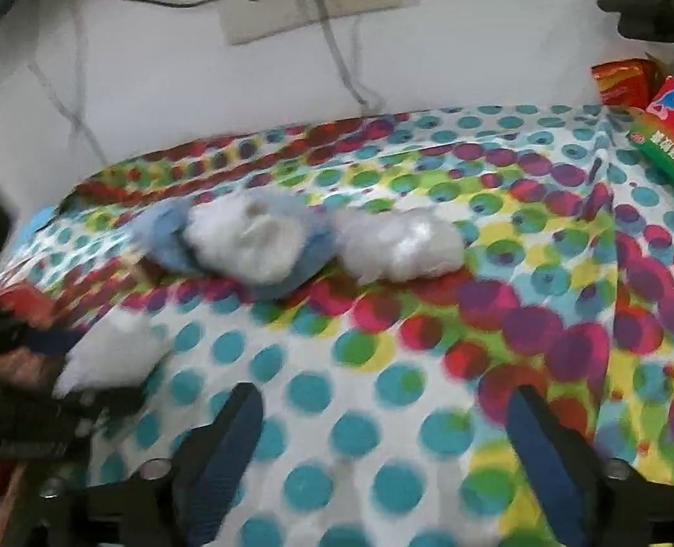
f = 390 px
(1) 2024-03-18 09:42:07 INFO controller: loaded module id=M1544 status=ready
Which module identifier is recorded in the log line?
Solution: The recorded module identifier is M1544.
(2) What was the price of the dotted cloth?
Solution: The photo cannot show that.
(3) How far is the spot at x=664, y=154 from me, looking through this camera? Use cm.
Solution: approximately 20.5 cm
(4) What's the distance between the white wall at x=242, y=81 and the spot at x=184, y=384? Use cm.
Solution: approximately 30.1 cm
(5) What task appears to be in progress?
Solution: Possibly handling soft items on a covered surface.
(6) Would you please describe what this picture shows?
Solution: The picture shows a surface covered with a colourful dotted cloth in front of a pale wall, with soft-looking blue and white items lying on it, bright packets at the right, and dark gripper fingers at the lower edge.
